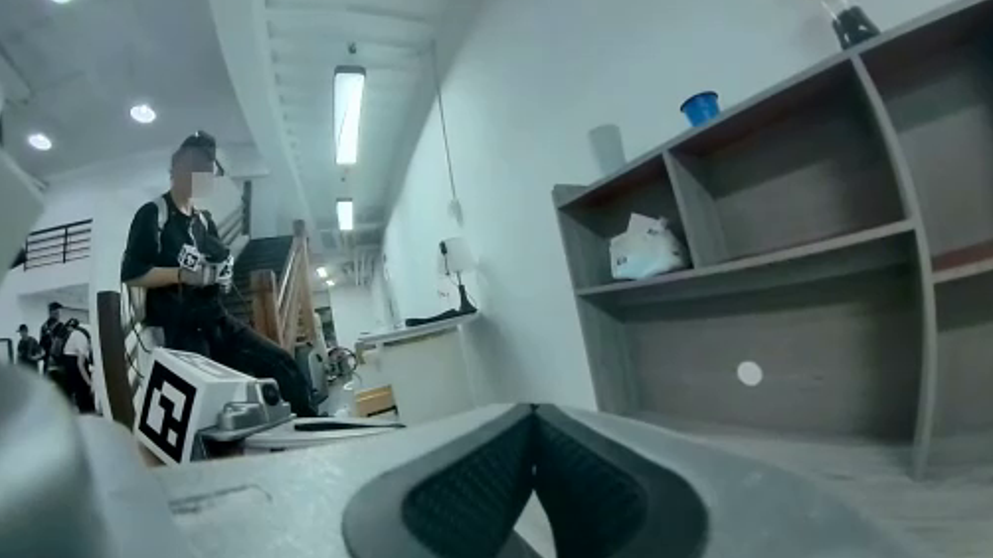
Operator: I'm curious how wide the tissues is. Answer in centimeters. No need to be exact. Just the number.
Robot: 14
